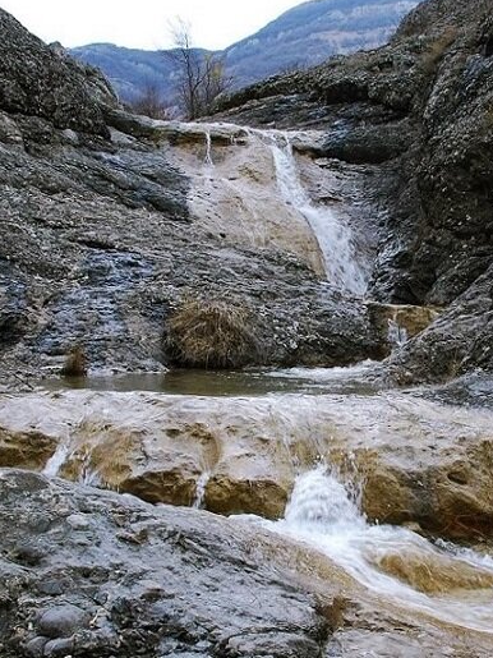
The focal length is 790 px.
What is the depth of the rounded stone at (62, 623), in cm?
342.0
